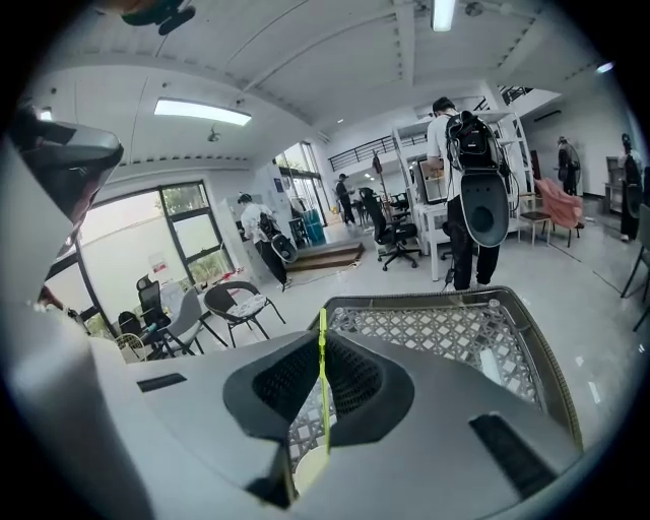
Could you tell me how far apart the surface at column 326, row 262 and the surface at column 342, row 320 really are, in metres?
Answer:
2.32
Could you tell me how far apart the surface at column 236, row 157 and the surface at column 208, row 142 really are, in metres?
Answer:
1.01
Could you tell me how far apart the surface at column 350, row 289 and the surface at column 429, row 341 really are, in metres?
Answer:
1.58
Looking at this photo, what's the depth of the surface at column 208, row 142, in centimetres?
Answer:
192
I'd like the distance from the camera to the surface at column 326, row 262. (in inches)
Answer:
110
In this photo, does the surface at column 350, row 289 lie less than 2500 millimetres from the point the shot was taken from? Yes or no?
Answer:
yes
